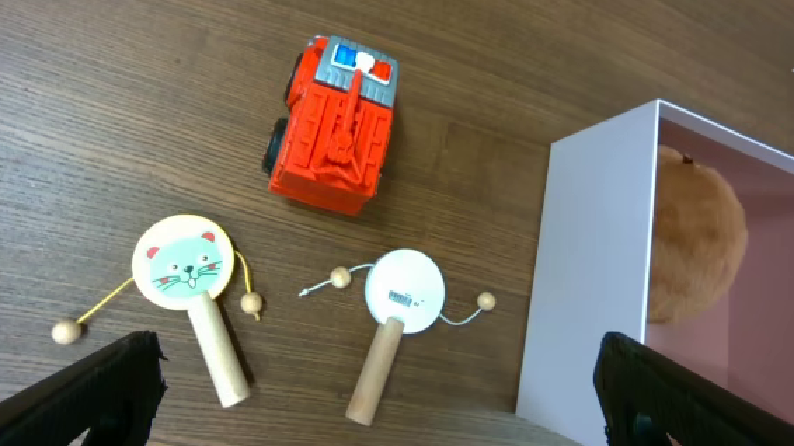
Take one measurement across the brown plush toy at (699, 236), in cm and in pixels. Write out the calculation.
Real size ≈ 8.4 cm
Edges: (694, 313), (704, 168)
Size in the image = √((704 - 694)² + (313 - 168)²) = 145 px
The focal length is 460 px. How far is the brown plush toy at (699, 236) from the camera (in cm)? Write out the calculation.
Depth = focal length × real size / size in the image = 460 × 8.4 / 145 = 26.6 cm
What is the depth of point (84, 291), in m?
0.229
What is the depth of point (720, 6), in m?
0.436
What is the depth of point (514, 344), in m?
0.299
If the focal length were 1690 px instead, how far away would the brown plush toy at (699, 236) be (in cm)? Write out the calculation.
Depth = focal length × real size / size in the image = 1690 × 8.4 / 145 = 97.9 cm
